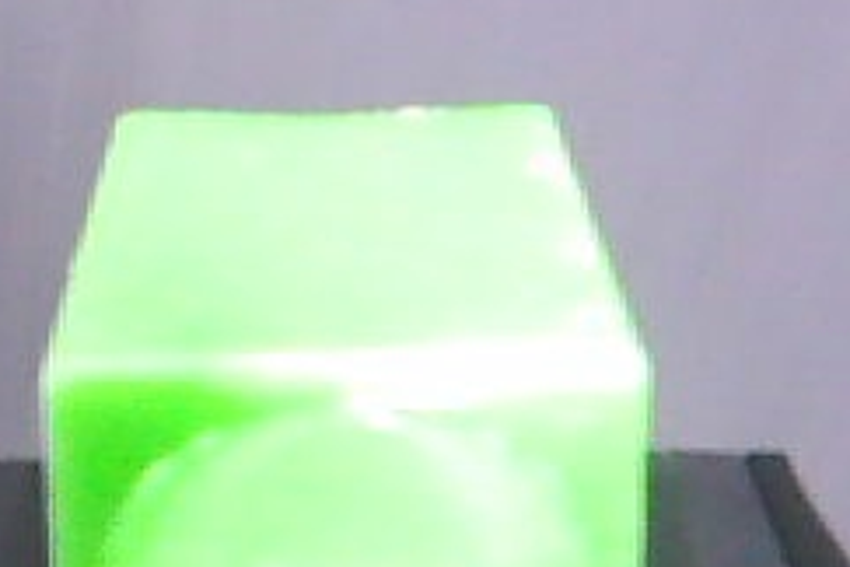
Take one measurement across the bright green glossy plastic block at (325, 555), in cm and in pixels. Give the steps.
Physical size ≈ 3.1 cm
Edges: (55, 563), (638, 546)
Apparent size = √((638 - 55)² + (563 - 546)²) = 583 px
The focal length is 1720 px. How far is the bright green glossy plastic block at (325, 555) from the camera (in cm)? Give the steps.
Depth = focal length × physical size / apparent size = 1720 × 3.1 / 583 = 9.1 cm
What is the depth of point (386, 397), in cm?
9.0
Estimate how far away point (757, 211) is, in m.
0.289
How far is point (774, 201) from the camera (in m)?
0.290
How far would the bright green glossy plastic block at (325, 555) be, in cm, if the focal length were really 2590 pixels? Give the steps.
Depth = focal length × physical size / apparent size = 2590 × 3.1 / 583 = 13.8 cm
